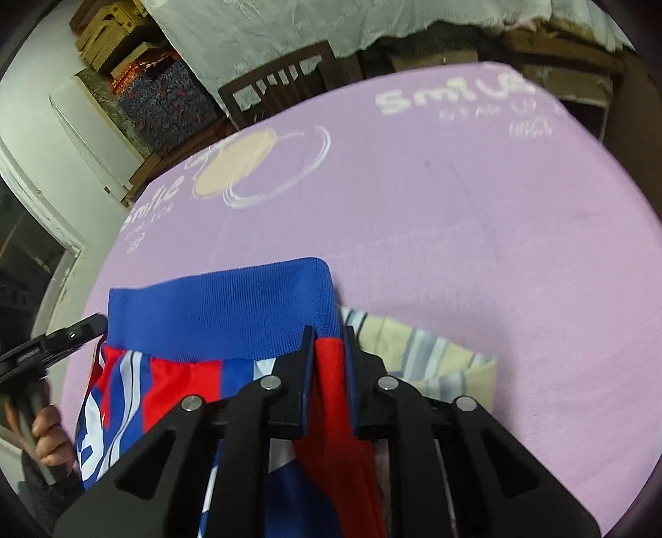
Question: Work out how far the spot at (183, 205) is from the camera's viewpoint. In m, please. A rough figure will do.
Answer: 0.34 meters

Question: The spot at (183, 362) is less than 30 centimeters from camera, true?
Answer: yep

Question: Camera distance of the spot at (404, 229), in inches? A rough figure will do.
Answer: 7 inches

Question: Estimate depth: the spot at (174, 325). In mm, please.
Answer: 133 millimeters

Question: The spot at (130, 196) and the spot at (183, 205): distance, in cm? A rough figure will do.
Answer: 108 centimeters

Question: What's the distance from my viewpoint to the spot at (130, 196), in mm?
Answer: 991 millimeters

